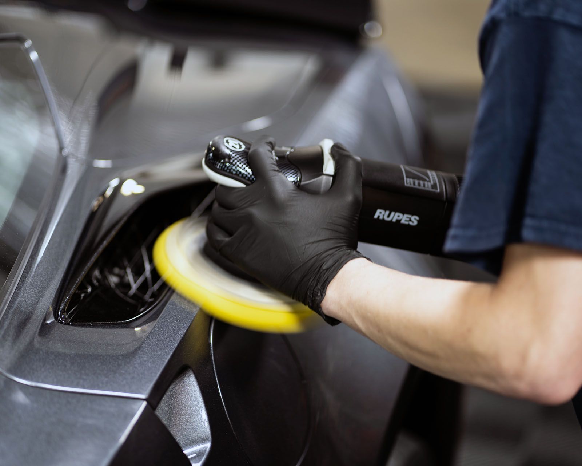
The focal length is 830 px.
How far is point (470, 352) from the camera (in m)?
0.659
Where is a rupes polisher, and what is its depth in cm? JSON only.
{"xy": [312, 170], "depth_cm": 80.4}
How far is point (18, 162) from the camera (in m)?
0.843
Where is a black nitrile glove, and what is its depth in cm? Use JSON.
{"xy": [290, 225], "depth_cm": 76.1}
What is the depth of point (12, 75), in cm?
90.6
